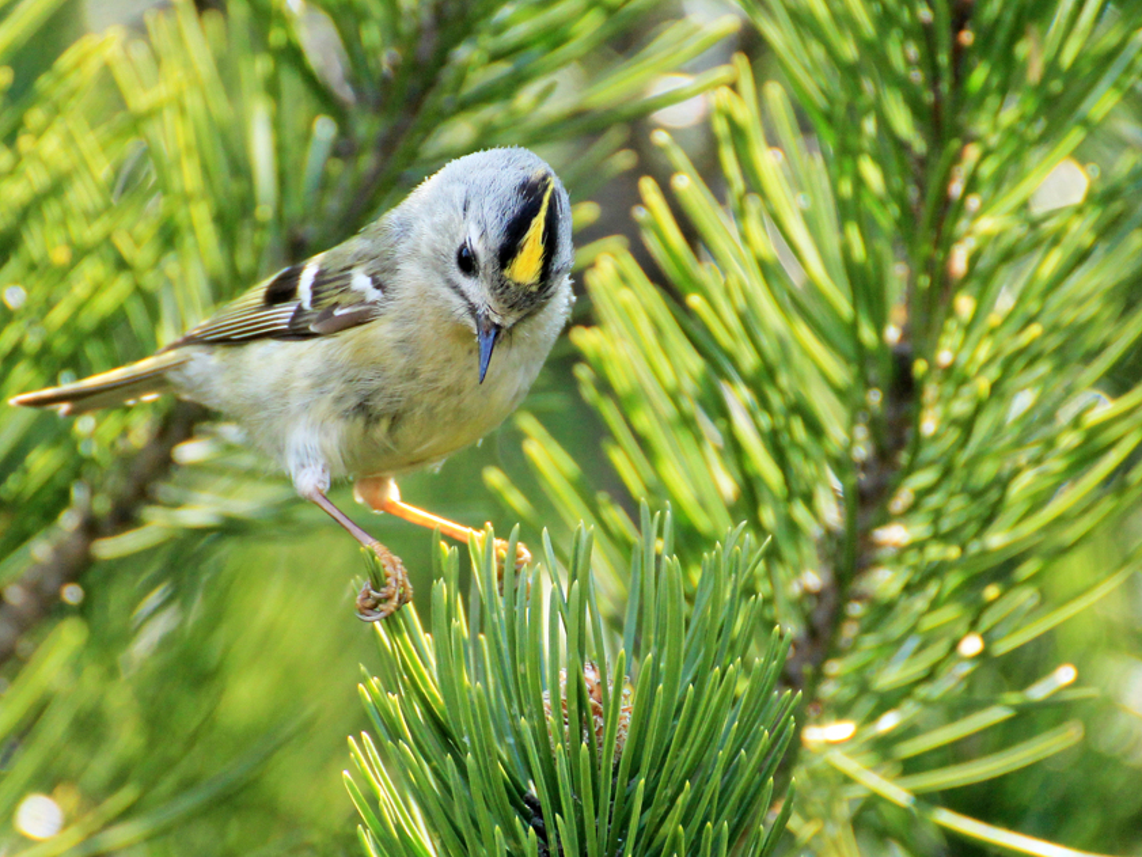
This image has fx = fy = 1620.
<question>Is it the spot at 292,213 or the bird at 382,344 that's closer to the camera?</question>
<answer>The spot at 292,213.</answer>
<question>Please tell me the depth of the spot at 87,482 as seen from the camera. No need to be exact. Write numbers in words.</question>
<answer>Eighteen centimetres.</answer>
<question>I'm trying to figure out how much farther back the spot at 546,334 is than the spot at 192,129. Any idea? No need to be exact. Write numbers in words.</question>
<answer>Four centimetres.</answer>
